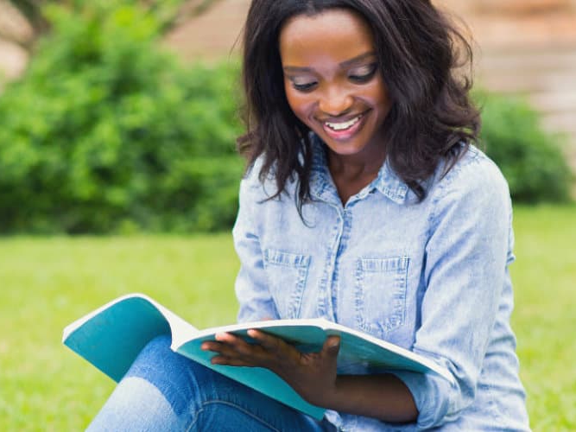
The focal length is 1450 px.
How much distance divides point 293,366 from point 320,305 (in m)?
0.28

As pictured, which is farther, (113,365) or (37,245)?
(37,245)

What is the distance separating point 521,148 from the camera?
35.4ft

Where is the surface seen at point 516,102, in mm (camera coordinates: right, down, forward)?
(1806, -896, 11421)

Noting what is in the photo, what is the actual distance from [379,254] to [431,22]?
1.23 ft

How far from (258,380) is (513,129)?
8.75 meters

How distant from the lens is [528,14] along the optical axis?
16.2 metres

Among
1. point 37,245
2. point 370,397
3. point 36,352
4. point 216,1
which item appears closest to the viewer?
point 370,397

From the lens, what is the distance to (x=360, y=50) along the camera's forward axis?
2252mm

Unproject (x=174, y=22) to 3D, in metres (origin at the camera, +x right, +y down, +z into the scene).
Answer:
(-0.81, -1.38, 10.40)

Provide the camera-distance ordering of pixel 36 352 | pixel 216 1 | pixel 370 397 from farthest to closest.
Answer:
1. pixel 216 1
2. pixel 36 352
3. pixel 370 397

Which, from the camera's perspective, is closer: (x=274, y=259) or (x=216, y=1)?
(x=274, y=259)

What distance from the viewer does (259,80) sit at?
2.44 m

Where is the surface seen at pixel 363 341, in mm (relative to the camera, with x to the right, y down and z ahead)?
(104, 172, 1985)

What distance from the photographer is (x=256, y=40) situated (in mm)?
2365

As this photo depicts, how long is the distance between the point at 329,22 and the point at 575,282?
4425 mm

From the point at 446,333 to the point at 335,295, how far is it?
25 centimetres

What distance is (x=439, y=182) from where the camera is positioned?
2.27 meters

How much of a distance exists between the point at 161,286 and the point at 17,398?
2.05 meters

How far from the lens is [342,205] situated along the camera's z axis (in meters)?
2.41

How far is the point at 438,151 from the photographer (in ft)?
7.50

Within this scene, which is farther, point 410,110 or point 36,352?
point 36,352

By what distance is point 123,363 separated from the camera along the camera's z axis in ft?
8.33
